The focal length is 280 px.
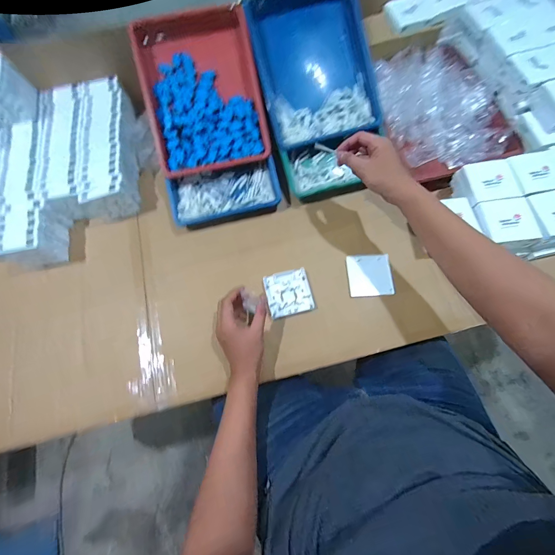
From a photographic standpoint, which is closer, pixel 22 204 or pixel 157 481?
pixel 22 204

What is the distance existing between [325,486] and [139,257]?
55.4 cm

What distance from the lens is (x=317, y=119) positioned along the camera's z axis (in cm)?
62.6

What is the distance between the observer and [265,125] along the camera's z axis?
1.967 feet

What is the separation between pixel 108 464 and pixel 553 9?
1.937 metres

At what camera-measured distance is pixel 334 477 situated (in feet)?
1.097

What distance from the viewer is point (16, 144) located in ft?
2.014

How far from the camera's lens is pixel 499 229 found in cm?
51.1

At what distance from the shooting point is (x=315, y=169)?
64.1cm

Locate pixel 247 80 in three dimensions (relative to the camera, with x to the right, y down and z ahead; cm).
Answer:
(-6.7, -43.0, 60.4)

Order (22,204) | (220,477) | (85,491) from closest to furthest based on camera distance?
(220,477), (22,204), (85,491)

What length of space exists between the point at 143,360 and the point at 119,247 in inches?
10.53

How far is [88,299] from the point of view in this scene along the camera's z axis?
2.105 ft

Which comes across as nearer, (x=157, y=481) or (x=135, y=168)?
(x=135, y=168)

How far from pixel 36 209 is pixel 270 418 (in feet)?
2.013

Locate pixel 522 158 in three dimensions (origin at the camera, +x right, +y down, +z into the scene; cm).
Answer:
(48.1, -23.5, 54.9)

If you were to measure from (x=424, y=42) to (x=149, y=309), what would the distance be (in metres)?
0.864

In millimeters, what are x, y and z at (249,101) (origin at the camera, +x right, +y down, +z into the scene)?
(-62, -383, 602)

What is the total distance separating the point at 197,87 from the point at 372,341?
65.2cm

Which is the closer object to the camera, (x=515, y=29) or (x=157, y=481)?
(x=515, y=29)

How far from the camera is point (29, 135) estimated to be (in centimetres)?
61.7

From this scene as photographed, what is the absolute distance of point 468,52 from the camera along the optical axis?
65.4cm

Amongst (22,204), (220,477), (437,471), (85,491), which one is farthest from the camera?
(85,491)
